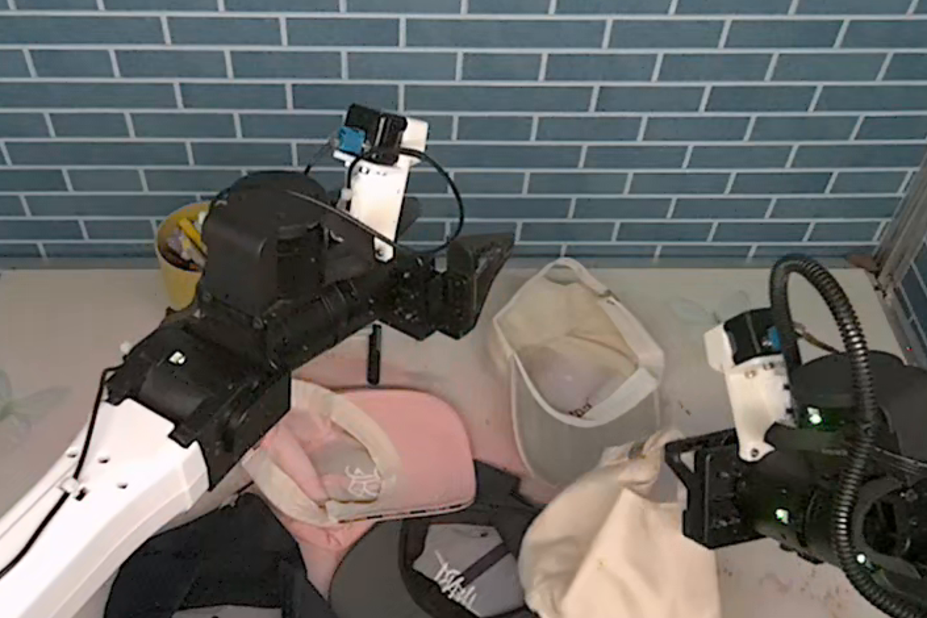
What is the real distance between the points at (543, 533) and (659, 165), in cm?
55.9
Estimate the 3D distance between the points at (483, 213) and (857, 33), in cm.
45.3
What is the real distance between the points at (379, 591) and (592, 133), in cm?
56.8
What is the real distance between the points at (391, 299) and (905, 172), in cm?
84.6
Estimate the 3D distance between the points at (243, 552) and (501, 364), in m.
0.330
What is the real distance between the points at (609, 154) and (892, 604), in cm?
75.3
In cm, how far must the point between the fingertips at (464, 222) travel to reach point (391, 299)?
10.7
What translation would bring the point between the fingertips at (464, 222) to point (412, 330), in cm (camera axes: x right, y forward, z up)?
-4.0, -6.2, -8.0
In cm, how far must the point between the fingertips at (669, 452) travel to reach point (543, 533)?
13.0
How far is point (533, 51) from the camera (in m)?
1.037
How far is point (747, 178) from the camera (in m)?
1.165
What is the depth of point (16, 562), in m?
0.456
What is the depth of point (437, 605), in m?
0.936
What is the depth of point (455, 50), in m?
1.033
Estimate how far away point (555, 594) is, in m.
0.695
